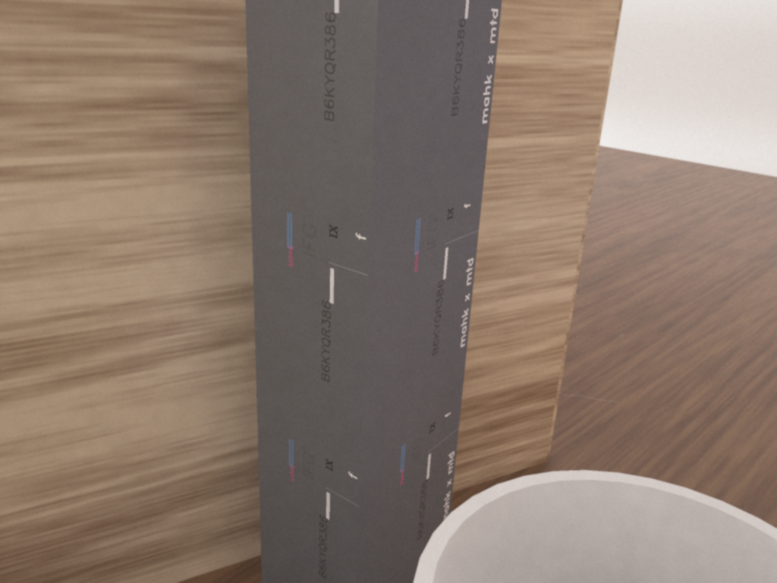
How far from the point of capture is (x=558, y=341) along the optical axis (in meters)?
0.28

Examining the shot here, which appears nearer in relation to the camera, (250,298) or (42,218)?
(42,218)

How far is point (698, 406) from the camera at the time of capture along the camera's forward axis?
36.0cm

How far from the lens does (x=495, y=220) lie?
0.25 metres

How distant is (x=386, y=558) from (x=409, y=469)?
0.03 metres

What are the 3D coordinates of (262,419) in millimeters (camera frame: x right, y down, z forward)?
(-35, 35, 191)

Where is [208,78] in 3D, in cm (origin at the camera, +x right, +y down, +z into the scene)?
(-4.7, -5.6, 18.2)

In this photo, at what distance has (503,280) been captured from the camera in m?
0.26

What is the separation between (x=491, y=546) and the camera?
0.14 meters

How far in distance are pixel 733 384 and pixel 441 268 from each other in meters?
0.28

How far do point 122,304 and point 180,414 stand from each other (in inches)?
1.63

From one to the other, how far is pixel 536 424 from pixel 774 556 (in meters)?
0.17

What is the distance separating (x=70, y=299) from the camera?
0.608 ft

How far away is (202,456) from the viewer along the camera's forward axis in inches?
8.76

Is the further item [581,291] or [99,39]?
[581,291]

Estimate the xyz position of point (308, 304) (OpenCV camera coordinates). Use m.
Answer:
(-0.019, 0.003, 0.167)

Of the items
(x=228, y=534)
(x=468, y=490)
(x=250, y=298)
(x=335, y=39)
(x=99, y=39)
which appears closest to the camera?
(x=335, y=39)

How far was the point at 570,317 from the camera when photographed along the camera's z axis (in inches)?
11.34

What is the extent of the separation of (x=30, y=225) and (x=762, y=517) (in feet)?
0.94

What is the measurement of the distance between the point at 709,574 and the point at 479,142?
109mm

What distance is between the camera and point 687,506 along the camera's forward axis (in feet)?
0.44

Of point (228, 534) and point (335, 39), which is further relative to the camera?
point (228, 534)

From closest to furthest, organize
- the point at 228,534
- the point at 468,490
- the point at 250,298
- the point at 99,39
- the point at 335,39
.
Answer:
the point at 335,39, the point at 99,39, the point at 250,298, the point at 228,534, the point at 468,490
